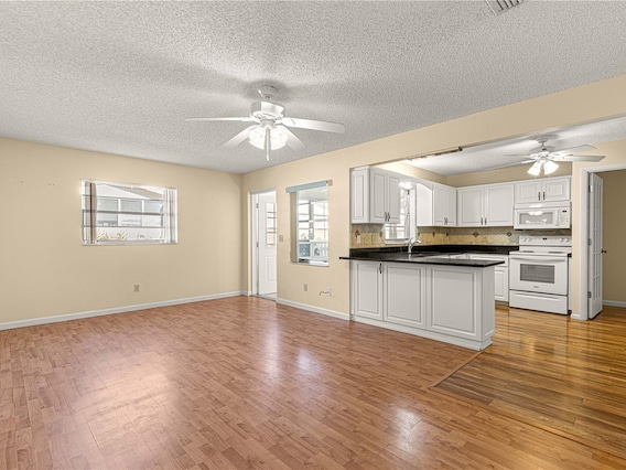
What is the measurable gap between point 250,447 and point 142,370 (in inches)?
67.2

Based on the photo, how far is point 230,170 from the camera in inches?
265

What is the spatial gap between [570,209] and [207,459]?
19.5ft

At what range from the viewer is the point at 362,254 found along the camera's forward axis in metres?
5.01

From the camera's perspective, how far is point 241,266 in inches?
281

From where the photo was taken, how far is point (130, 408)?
2.45 m

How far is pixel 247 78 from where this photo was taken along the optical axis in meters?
2.73

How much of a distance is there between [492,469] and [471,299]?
2082 millimetres

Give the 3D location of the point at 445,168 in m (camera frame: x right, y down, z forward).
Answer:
(2.52, -1.27, 6.08)

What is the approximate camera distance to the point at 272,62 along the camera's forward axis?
97.1 inches

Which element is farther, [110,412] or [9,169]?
[9,169]

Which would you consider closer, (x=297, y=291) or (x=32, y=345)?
(x=32, y=345)

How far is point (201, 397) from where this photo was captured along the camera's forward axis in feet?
8.47

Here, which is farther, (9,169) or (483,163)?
(483,163)

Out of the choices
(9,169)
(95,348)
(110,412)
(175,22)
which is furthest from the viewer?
(9,169)

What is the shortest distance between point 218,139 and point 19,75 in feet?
6.87

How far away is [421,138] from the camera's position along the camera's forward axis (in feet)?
13.0

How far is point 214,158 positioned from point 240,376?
387 centimetres

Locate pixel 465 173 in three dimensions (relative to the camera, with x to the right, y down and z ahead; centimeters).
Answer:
(320, -128, 669)

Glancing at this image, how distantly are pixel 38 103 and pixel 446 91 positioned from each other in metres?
3.96

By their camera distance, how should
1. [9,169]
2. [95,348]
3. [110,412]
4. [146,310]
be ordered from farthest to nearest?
[146,310], [9,169], [95,348], [110,412]

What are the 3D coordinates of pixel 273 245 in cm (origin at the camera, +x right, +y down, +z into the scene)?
(-86, 23, 728)

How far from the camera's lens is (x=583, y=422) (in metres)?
2.11
